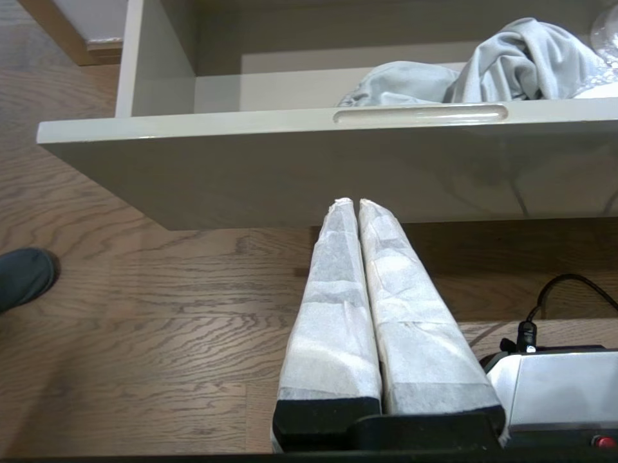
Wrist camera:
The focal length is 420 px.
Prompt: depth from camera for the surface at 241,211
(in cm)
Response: It's 44 centimeters away.

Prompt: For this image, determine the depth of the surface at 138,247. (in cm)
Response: It's 93 centimeters away.

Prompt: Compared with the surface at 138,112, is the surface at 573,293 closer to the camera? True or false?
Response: false

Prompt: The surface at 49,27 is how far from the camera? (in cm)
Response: 101 centimeters from the camera.

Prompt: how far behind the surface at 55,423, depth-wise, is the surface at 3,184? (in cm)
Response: By about 17 centimeters.

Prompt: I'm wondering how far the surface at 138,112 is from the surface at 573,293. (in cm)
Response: Just about 86 centimeters.

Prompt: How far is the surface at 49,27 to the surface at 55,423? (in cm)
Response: Around 89 centimeters.

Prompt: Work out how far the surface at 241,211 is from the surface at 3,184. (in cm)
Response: Straight line: 87 centimeters.

